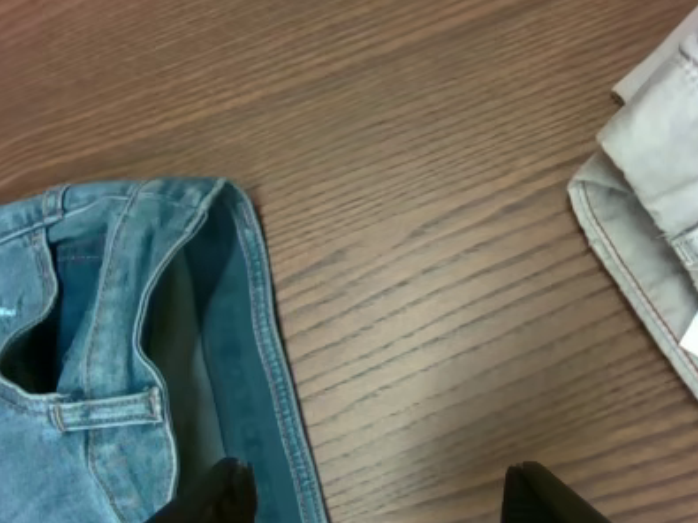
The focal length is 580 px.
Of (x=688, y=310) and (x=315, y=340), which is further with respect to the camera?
(x=315, y=340)

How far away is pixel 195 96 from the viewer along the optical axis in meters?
0.307

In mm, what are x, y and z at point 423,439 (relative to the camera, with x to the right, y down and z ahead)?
(34, 80, 255)

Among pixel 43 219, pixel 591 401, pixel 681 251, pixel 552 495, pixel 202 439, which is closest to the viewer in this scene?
pixel 552 495

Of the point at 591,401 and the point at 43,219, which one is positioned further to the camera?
the point at 43,219

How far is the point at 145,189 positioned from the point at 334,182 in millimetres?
90

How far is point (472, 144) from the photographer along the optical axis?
0.905ft

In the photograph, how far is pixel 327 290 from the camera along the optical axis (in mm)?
275

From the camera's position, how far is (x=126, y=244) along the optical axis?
25.8cm

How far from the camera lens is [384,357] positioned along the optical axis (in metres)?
0.265

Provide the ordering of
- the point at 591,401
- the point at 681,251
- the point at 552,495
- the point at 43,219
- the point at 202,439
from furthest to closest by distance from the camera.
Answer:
the point at 43,219
the point at 202,439
the point at 591,401
the point at 681,251
the point at 552,495

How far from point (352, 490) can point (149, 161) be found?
19.4cm

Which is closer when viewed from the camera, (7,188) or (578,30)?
(578,30)

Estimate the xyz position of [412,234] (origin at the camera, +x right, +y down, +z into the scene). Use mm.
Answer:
(30, -13, 273)

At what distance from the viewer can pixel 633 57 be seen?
269 mm

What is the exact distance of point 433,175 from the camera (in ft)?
0.906

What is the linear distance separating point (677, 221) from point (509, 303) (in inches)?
3.11

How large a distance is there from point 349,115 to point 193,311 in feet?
0.407

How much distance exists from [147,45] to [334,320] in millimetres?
183

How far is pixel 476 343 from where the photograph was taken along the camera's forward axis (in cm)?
25.8

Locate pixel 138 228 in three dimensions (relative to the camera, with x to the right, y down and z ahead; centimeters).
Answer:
(-9.3, -1.4, 26.0)

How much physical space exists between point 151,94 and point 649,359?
280 millimetres

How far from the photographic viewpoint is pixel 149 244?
256 mm
